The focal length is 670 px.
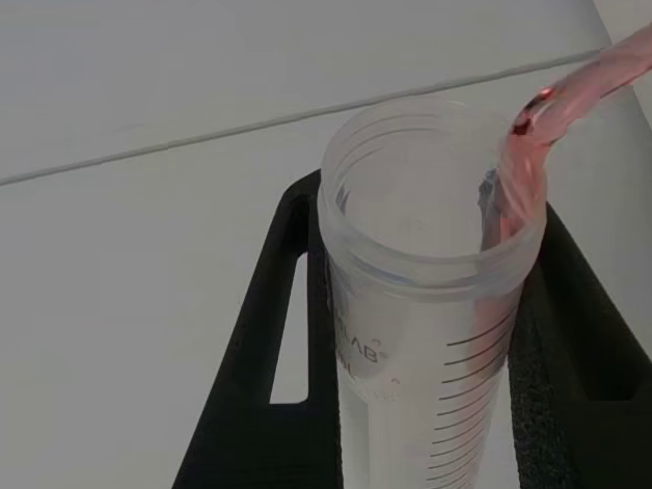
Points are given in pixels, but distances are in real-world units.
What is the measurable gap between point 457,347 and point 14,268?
0.379m

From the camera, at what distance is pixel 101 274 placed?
1.336ft

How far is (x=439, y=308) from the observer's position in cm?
9.7

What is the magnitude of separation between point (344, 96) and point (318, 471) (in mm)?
371

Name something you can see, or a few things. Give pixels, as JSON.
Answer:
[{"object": "clear graduated test tube", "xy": [419, 290]}]

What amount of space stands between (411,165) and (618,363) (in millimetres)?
55

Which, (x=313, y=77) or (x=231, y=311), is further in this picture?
(x=313, y=77)

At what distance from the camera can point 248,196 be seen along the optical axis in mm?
409

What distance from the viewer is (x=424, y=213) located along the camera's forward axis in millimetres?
127

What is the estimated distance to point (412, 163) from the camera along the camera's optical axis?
0.124 metres

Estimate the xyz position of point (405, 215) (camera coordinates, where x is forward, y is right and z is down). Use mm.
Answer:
(128, 15, -6)

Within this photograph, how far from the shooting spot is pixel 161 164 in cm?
42.7

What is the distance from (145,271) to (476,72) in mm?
237

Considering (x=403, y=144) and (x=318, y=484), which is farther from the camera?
(x=403, y=144)

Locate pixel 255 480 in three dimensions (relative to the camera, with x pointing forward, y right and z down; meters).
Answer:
(0.070, -0.007, 0.024)

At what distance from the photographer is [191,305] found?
391 mm

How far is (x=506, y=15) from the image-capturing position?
426 millimetres

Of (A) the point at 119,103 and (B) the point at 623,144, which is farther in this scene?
(A) the point at 119,103
